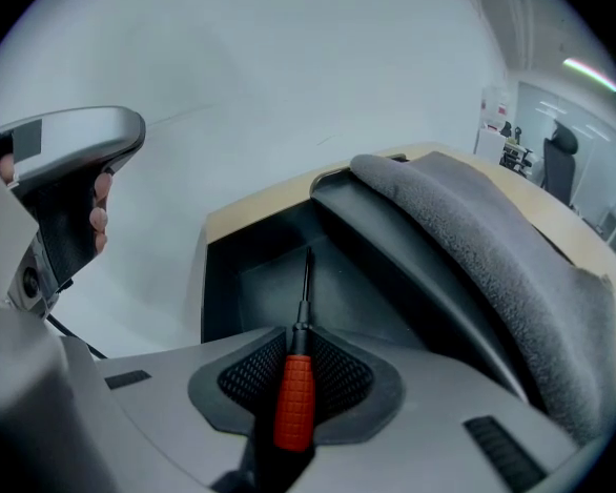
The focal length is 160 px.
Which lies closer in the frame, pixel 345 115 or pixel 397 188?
pixel 397 188

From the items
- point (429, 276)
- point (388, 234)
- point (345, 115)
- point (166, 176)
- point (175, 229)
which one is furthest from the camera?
point (345, 115)

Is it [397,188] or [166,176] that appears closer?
[397,188]

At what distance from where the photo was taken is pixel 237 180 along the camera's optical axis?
12.49 inches

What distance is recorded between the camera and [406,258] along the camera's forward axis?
81mm

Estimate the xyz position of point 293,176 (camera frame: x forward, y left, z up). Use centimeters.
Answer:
(37.6, 3.5, 17.6)

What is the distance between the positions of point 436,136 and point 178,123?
40.05 inches

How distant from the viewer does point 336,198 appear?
13.0cm

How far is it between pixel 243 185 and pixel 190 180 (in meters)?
0.113

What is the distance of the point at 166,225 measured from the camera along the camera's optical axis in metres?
0.284

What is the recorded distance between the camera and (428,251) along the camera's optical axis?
3.09 inches

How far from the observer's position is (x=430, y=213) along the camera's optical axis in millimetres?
81

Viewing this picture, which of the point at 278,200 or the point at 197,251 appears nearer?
the point at 278,200

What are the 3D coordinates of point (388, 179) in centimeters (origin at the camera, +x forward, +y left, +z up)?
(11.0, -6.2, 5.2)

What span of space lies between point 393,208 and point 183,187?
1.216 feet

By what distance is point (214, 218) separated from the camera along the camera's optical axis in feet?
1.073

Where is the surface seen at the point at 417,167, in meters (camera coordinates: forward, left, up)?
(0.116, -0.097, 0.070)

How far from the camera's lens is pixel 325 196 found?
0.136 m

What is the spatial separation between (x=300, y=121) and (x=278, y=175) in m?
0.137

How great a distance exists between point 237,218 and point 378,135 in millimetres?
497

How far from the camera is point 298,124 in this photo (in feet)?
1.022

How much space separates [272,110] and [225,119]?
10.0cm

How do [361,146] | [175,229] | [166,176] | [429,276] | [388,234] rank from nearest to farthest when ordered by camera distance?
[429,276] → [388,234] → [166,176] → [175,229] → [361,146]
